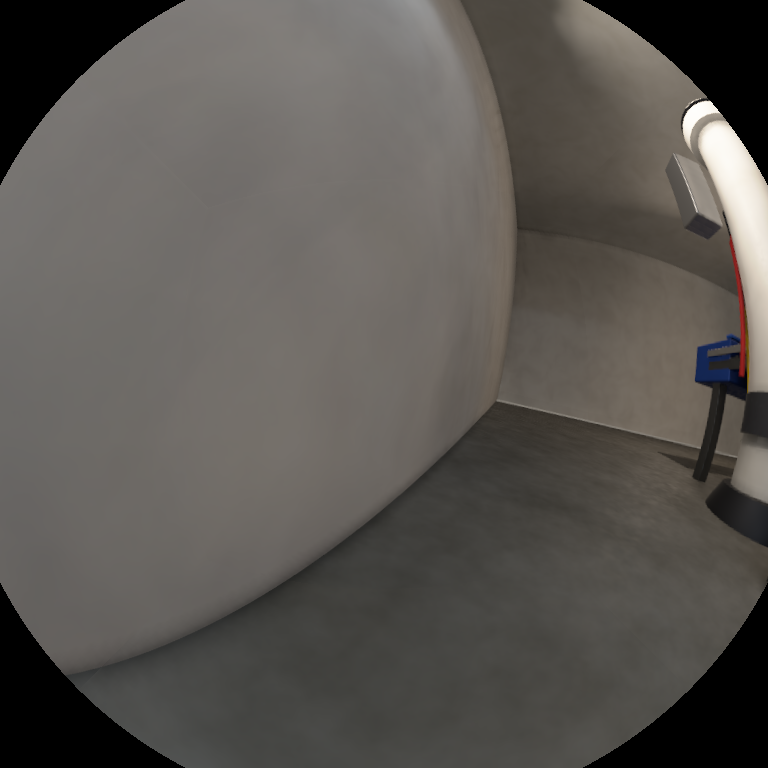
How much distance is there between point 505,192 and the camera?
167.6 cm

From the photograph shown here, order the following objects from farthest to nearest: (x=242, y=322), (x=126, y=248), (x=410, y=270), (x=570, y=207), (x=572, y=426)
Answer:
(x=570, y=207) → (x=572, y=426) → (x=410, y=270) → (x=242, y=322) → (x=126, y=248)

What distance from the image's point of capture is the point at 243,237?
0.15 meters

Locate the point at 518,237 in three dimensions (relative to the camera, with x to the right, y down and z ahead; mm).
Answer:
(2539, -2766, 3925)

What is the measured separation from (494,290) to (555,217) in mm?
3597

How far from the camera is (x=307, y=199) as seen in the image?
0.623 feet

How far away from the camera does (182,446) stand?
0.471 ft

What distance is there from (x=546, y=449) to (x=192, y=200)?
1.57m

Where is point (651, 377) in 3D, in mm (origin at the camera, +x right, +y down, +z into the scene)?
(4644, -113, 2809)

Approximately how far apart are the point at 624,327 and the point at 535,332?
5.799 ft

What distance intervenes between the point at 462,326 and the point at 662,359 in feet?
16.49

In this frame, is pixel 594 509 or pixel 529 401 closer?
pixel 594 509

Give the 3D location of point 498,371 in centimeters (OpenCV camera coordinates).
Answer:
(139.7, -15.3, 297.0)

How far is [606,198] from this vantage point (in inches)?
81.20

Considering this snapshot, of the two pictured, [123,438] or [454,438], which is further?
[454,438]

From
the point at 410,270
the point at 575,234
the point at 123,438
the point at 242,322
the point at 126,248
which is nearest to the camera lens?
the point at 126,248

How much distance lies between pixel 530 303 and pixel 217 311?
15.785ft

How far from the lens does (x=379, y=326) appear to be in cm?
35.0

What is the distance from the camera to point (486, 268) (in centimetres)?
105.6

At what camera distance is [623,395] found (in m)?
3.11

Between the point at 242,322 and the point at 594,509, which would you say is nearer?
the point at 242,322

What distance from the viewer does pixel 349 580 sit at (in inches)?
11.49

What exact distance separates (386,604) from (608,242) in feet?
18.79
